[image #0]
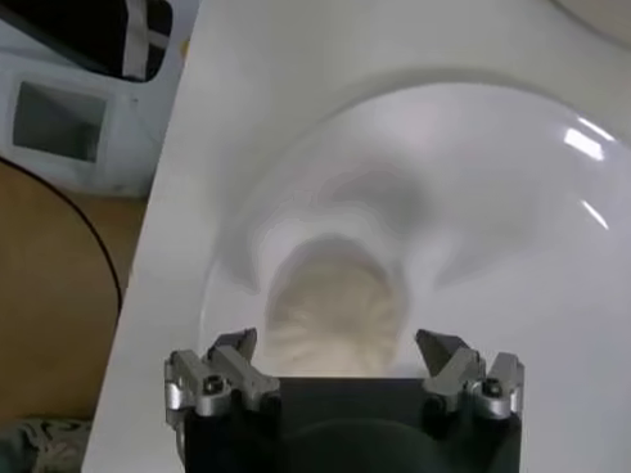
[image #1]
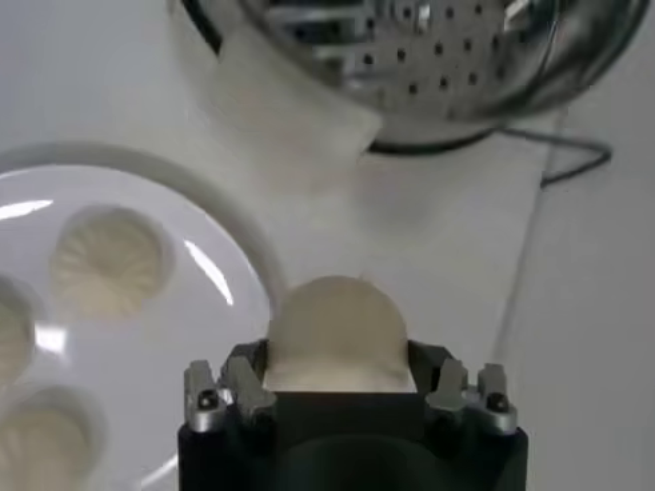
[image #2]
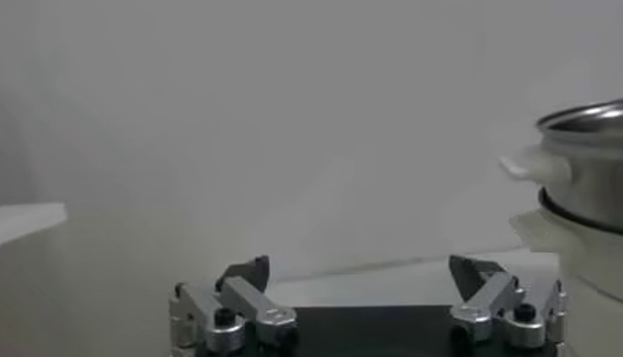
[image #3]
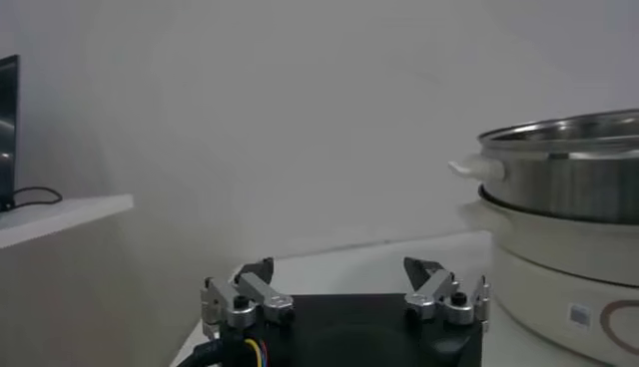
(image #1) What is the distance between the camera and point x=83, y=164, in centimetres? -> about 36.6 cm
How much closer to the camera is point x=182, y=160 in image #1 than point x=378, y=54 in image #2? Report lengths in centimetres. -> 26.2 cm
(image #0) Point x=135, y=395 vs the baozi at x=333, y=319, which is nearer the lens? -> the baozi at x=333, y=319
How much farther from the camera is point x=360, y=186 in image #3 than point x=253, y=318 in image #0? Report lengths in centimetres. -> 43.4 cm
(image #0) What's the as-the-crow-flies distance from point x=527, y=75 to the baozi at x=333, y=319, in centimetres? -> about 21.4 cm
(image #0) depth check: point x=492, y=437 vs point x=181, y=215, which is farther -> point x=181, y=215
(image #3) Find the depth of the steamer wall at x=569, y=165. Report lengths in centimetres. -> about 28.1 cm
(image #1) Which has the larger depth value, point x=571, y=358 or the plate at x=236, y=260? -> point x=571, y=358
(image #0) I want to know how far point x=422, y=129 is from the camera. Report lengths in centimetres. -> about 26.4 cm
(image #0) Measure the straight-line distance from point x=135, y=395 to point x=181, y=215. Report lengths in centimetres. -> about 11.8 cm
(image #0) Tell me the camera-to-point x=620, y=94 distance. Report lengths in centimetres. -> about 28.6 cm
